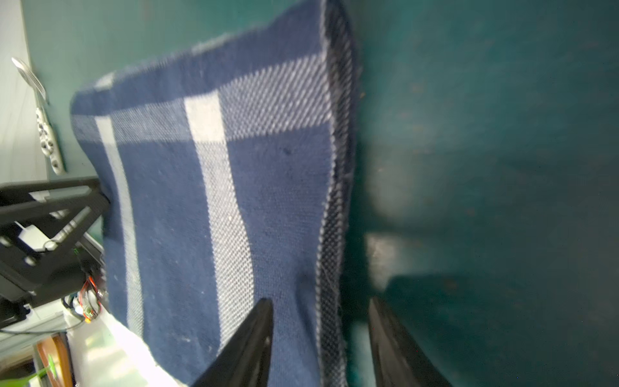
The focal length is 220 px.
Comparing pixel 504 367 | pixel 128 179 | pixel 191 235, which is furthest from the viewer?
pixel 128 179

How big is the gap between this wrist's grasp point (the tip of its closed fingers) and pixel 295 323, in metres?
0.029

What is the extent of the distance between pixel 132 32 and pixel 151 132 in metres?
0.105

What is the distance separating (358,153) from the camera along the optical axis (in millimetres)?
100

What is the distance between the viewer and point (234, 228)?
12.7 cm

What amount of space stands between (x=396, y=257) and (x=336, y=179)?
0.136ft

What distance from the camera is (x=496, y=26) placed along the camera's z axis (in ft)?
0.234

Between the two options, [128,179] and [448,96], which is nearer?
[448,96]

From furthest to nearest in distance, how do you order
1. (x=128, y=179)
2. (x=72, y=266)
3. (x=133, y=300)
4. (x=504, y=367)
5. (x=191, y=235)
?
(x=72, y=266), (x=133, y=300), (x=128, y=179), (x=191, y=235), (x=504, y=367)

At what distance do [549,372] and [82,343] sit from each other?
0.717 meters

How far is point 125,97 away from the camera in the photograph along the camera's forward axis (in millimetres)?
157

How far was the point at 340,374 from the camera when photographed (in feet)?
0.350

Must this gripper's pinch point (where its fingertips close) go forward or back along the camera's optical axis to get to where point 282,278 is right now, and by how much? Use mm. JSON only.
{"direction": "forward", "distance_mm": 23}

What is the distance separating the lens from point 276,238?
11.6cm

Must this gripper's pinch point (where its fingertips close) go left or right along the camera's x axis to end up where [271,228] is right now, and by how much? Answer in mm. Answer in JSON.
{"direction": "left", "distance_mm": 26}

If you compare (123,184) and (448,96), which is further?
(123,184)

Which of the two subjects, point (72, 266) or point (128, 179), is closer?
point (128, 179)

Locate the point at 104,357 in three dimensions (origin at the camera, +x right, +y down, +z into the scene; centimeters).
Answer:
(-35.1, 26.4, 36.9)

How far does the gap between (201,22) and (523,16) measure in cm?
15.4

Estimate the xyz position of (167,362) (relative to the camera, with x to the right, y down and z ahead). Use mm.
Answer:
(-128, 142, 193)

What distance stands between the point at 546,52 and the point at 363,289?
0.104m

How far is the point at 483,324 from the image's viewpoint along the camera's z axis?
0.268 ft

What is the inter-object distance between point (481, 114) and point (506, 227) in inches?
1.49

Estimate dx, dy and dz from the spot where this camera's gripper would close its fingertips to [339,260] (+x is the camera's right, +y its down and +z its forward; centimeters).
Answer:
(0.9, -2.1, 0.8)

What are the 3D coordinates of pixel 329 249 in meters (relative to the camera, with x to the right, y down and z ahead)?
(0.009, 0.025, 0.102)

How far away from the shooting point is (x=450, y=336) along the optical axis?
8.8 centimetres

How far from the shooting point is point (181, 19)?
0.142 metres
